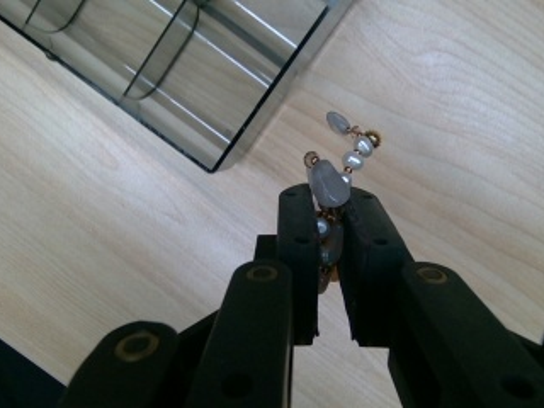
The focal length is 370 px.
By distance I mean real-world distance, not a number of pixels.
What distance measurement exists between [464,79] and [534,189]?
0.07m

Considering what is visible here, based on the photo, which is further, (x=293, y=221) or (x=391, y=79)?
(x=391, y=79)

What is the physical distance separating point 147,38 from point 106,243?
0.391 ft

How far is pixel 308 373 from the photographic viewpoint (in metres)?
0.22

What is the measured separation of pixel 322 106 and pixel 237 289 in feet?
0.50

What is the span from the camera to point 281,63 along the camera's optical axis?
198mm

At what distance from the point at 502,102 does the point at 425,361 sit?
0.18 meters

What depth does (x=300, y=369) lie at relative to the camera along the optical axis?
0.725ft

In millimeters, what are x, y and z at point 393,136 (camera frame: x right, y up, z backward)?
(66, 37, -197)

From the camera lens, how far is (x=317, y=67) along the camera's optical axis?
0.20m

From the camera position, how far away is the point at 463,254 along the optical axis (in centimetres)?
20.1

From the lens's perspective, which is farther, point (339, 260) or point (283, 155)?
point (283, 155)

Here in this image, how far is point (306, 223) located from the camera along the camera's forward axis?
8.6 cm

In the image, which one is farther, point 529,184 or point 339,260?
point 529,184

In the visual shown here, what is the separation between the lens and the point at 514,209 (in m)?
0.20

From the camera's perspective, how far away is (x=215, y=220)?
21.5 centimetres

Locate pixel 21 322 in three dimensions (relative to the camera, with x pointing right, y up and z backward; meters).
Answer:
(-0.154, -0.073, -0.236)

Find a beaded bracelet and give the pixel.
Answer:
[335,174]
